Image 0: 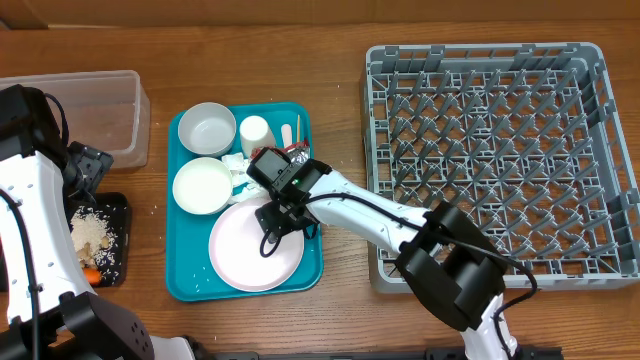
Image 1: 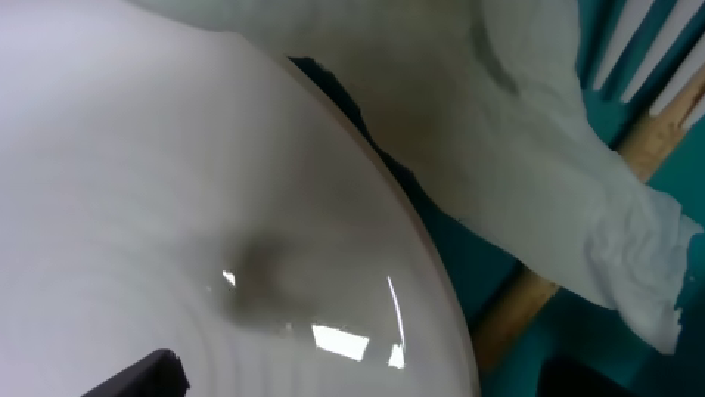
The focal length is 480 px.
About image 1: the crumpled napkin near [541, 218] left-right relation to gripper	Right
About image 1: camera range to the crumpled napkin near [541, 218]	0.079 metres
